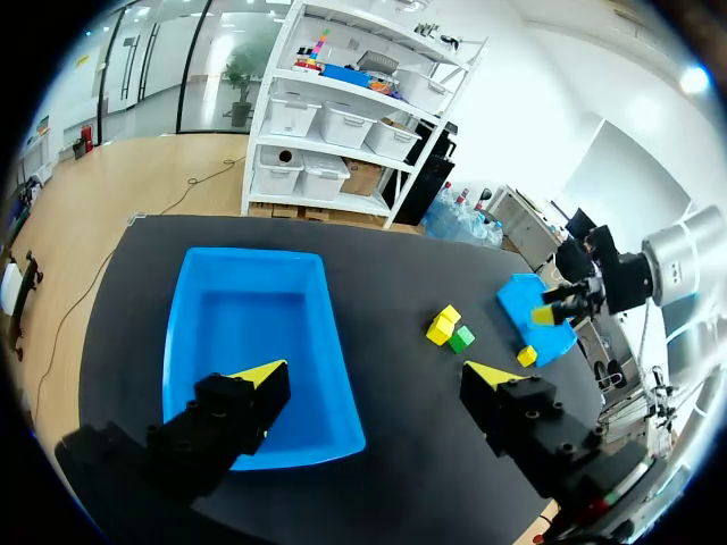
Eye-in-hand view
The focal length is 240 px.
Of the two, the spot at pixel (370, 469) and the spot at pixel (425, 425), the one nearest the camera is the spot at pixel (370, 469).
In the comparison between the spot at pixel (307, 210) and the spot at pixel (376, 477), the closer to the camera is the spot at pixel (376, 477).
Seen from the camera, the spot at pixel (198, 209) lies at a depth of 123 cm.
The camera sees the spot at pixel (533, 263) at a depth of 256 cm.
